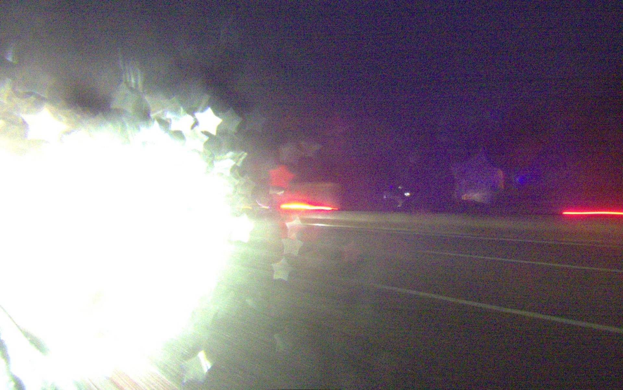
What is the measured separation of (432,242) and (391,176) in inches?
1380

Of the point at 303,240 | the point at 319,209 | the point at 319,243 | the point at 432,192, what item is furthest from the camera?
the point at 432,192

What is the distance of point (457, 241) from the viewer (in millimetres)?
10086

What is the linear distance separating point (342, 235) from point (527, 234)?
250 inches

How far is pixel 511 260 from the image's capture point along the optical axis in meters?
7.29

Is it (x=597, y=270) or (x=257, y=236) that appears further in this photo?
(x=257, y=236)

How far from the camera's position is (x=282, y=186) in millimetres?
42768

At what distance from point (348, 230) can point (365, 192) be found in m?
33.5

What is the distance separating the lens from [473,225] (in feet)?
40.5

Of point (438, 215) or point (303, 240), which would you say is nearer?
point (303, 240)

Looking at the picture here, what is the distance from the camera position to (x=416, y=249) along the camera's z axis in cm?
890

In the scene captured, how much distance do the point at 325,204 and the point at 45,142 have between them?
2106 cm

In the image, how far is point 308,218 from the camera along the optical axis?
58.4 feet

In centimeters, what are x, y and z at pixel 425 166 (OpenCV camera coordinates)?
(1500, -340, 4083)

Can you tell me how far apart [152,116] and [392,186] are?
1765 inches

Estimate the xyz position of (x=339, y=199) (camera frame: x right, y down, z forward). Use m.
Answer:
(3.90, 0.66, 37.91)

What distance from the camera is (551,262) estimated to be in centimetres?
693

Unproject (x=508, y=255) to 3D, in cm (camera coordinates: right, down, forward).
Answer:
(492, 146, 787)

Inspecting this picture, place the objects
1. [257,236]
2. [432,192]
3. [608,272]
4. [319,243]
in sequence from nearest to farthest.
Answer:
[608,272], [319,243], [257,236], [432,192]

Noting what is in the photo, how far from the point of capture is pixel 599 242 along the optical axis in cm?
965

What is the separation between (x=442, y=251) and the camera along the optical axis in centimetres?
869

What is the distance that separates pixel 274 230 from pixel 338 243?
17.5 feet

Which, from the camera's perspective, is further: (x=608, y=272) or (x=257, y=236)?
(x=257, y=236)
